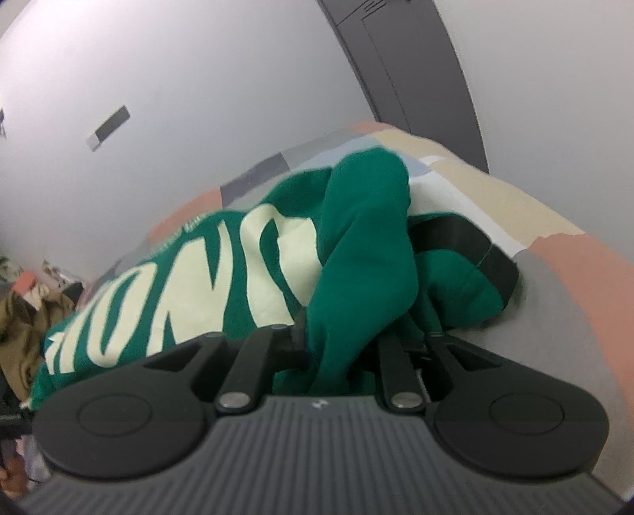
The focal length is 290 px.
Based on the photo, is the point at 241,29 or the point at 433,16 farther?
the point at 241,29

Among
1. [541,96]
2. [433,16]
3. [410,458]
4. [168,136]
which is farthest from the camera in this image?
[168,136]

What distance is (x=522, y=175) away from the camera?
27.10 inches

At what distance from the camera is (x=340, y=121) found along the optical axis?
1.59 m

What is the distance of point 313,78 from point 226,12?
0.65m

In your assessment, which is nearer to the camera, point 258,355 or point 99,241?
point 258,355

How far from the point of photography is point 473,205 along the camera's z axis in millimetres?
247

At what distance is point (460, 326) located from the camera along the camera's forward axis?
0.13 m

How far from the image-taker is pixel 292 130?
5.131 feet

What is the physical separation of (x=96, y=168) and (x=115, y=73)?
1.963ft

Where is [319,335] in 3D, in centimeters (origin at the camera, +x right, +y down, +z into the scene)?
(0.0, 2.9, 8.9)

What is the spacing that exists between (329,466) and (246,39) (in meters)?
1.73

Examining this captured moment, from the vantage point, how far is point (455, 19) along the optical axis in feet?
1.81

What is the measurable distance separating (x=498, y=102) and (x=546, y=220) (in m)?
0.65

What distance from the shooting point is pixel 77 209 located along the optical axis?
4.718ft

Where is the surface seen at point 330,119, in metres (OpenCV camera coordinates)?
(0.058, -0.711, 1.569)

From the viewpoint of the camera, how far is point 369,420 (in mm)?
50

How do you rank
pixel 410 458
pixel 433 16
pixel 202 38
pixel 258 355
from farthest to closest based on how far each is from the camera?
pixel 202 38 > pixel 433 16 > pixel 258 355 > pixel 410 458

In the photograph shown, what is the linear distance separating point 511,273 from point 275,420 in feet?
0.47

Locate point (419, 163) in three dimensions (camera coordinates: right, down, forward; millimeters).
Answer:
(125, -101, 347)

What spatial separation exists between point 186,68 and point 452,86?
1340mm

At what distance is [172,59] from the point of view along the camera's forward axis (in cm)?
122.7

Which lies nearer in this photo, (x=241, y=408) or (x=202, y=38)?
(x=241, y=408)
